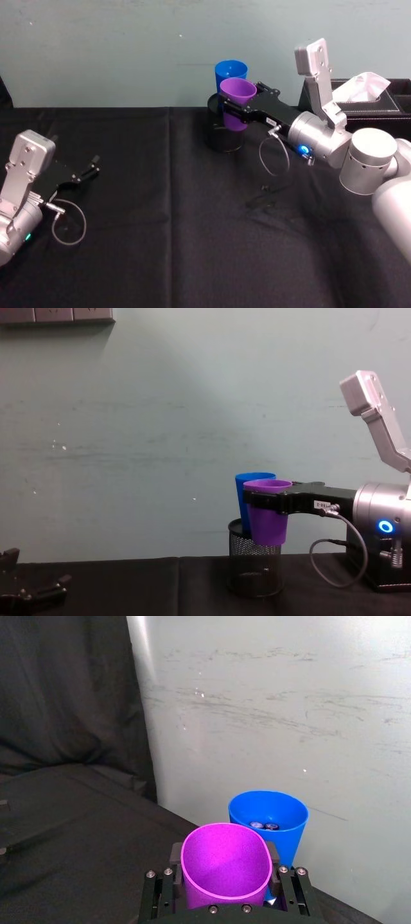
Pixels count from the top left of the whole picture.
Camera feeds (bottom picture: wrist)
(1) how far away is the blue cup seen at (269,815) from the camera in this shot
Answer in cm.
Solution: 24.1 centimetres
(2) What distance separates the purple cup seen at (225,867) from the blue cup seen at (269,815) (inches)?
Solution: 3.5 inches
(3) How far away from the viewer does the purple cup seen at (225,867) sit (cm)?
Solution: 17.0 centimetres
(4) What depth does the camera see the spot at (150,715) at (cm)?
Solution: 92.9 centimetres
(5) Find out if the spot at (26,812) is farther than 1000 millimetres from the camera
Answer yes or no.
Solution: no
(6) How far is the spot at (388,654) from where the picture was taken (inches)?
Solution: 16.2 inches
